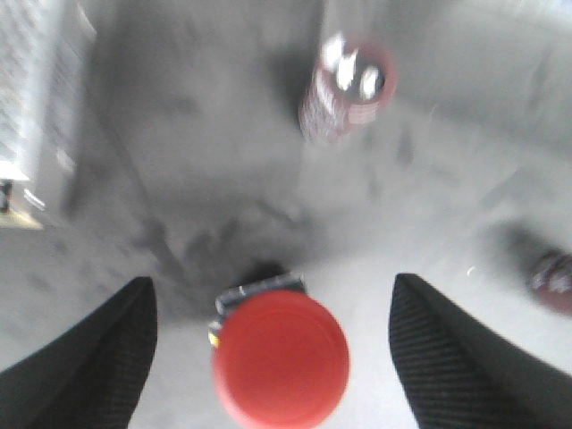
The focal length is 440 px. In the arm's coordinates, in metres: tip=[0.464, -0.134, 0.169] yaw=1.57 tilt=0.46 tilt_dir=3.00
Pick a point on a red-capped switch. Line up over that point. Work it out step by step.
Red-capped switch: at (279, 366)
Going straight down, the gripper lands at: (273, 298)
Gap right in the image ≈ 0.002 m
Gap up in the image ≈ -0.020 m
Image right, in the arm's axes = (cos(yaw), sin(yaw)) = (cos(1.57), sin(1.57)) = (0.001, 1.000)
Image up, in the arm's axes = (-sin(yaw), cos(yaw)) = (-1.000, 0.001)
Move = gap right × image right + gap up × image up = 0.002 × (0.001, 1.000) + (-0.020) × (-1.000, 0.001) = (0.020, 0.002) m
Goal = tip + move = (0.464, -0.134) + (0.020, 0.002) = (0.484, -0.132) m
Length of the move = √(0.020² + 0.002²) = 0.02010 m
Already lined up (within 0.02 m)? 0.02010 ≥ 0.02, so no
